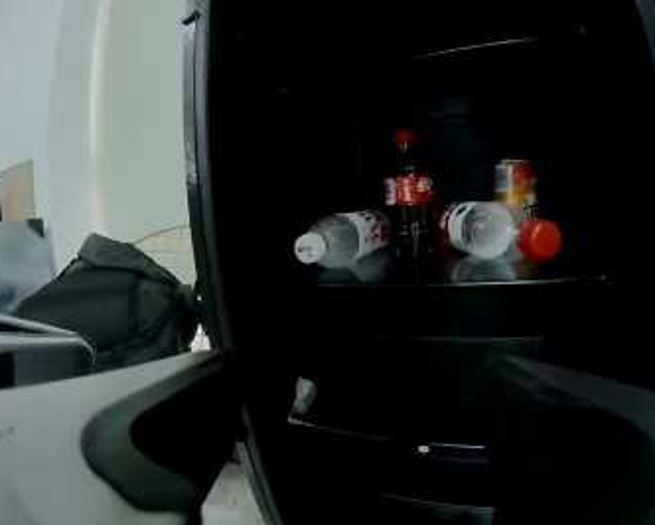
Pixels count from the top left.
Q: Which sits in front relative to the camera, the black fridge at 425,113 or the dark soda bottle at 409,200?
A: The dark soda bottle
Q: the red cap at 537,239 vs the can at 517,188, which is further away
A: The can
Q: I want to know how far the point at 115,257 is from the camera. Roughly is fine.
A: 64 centimeters
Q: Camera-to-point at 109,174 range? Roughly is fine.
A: 93 centimeters
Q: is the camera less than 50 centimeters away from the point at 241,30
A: Yes
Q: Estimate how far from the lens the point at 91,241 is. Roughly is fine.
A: 69 centimeters
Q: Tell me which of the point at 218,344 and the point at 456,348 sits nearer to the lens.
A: The point at 218,344
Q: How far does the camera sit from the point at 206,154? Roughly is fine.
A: 24 centimeters
